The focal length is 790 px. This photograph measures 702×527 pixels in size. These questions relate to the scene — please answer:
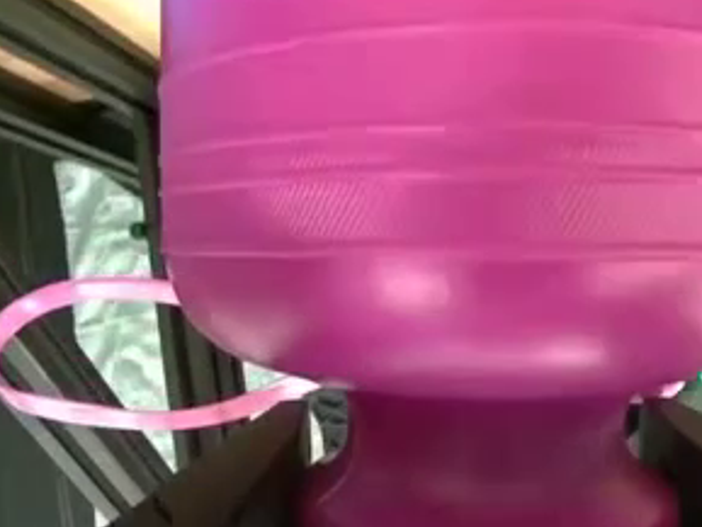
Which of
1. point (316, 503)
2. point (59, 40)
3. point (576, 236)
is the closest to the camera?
point (576, 236)

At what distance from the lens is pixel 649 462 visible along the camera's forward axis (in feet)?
0.322

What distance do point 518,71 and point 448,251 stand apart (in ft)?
0.053

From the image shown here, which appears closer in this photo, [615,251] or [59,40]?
[615,251]

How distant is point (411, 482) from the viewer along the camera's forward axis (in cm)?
7.9

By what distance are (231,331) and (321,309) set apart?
1.3 centimetres

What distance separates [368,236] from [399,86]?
13mm

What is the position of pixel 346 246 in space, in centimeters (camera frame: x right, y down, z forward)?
(0.0, -0.1, 7.0)

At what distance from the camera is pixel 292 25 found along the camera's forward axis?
72mm

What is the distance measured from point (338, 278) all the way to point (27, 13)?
25.0 cm

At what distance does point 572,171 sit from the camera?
66 mm

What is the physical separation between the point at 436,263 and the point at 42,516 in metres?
2.455

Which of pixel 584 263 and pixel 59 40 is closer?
pixel 584 263

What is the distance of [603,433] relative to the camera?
7.8 centimetres

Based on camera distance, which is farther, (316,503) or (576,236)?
(316,503)

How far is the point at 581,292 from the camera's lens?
0.216ft

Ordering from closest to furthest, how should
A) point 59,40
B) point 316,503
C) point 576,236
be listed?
point 576,236 → point 316,503 → point 59,40

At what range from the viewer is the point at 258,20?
7.4cm

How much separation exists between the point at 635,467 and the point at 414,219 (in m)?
0.040

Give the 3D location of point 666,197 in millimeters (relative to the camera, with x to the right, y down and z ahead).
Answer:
(28, -6, 67)

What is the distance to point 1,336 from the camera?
15.6 centimetres

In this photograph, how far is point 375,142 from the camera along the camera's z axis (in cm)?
6.8

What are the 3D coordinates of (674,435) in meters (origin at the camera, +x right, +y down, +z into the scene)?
(0.039, 0.021, 0.092)
